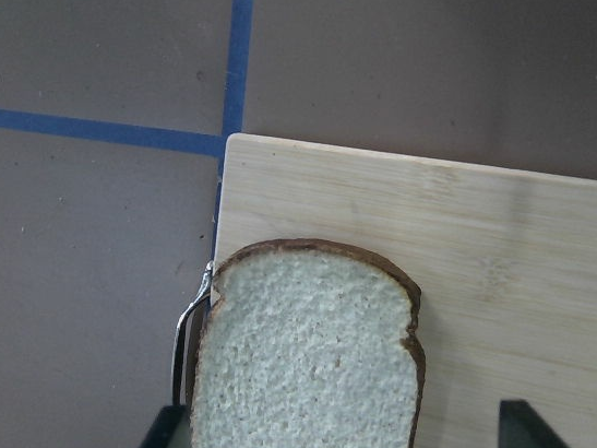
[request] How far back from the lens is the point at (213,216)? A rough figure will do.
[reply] That's 25 cm.
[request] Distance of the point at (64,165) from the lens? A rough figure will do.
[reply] Roughly 27 cm.
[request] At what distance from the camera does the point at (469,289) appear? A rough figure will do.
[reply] The depth is 21 cm.
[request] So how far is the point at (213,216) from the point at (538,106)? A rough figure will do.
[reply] I get 15 cm.
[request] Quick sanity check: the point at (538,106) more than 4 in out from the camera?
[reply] yes
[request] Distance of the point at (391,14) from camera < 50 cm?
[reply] yes
